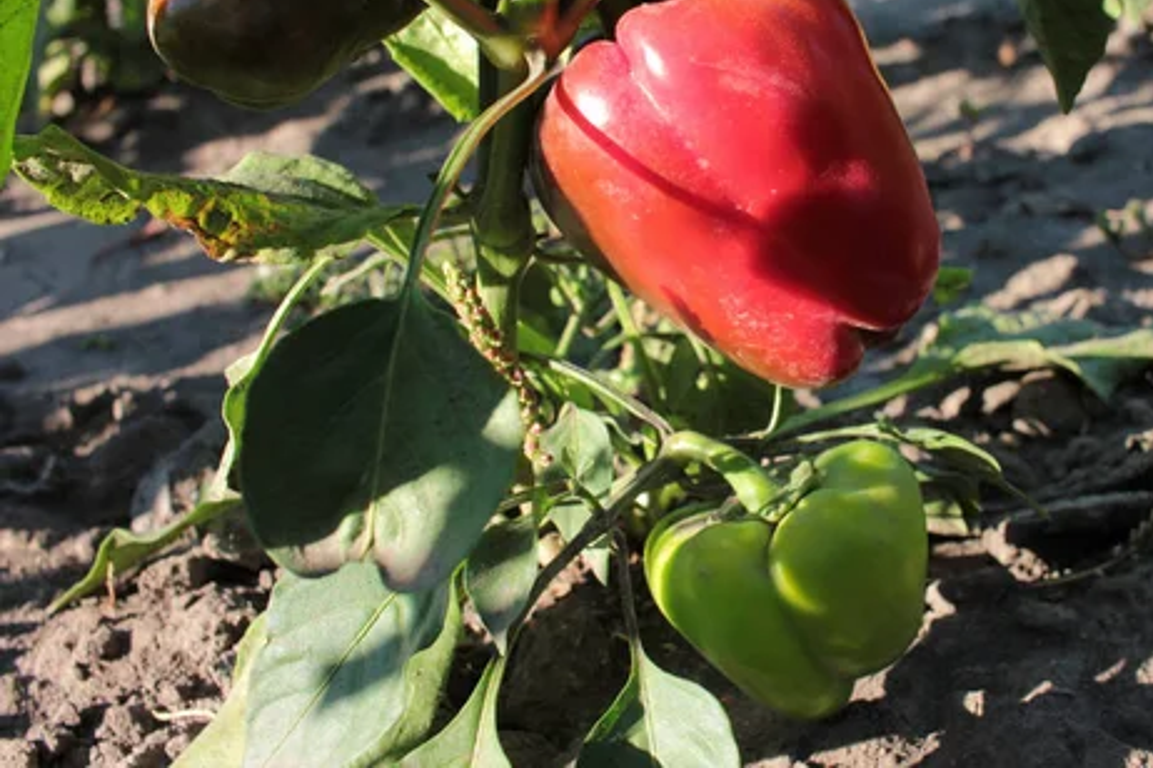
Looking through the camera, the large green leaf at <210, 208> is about 57.5 centimetres away.
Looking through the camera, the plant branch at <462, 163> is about 54.2 centimetres away.
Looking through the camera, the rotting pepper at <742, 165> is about 55.1 centimetres away.
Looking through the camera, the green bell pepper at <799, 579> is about 61.1 centimetres away.
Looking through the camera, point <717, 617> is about 61.8 centimetres away.
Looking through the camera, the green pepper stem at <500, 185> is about 58.4 centimetres away.
